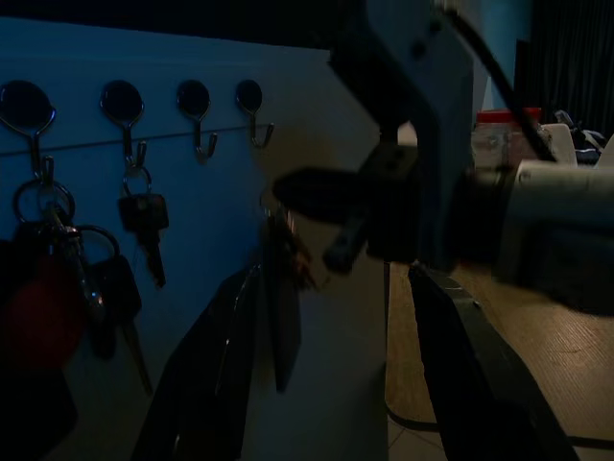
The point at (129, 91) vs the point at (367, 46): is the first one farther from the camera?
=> Yes
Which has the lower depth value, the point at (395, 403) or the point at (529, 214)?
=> Measured from the camera, the closer of the point at (395, 403) and the point at (529, 214) is the point at (529, 214).
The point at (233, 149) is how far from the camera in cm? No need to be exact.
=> In this image, the depth of the point at (233, 149) is roughly 24 cm.
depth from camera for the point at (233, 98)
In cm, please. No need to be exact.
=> The point at (233, 98) lies at roughly 23 cm from the camera.
